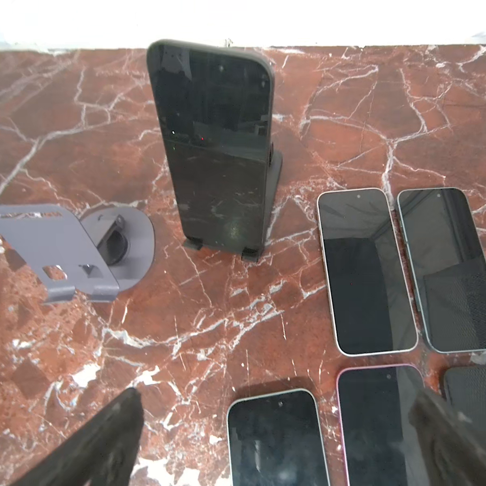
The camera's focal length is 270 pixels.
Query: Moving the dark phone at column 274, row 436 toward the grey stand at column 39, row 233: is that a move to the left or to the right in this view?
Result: left
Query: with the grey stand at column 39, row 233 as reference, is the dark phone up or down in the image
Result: down
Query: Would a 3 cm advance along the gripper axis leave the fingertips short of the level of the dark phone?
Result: yes
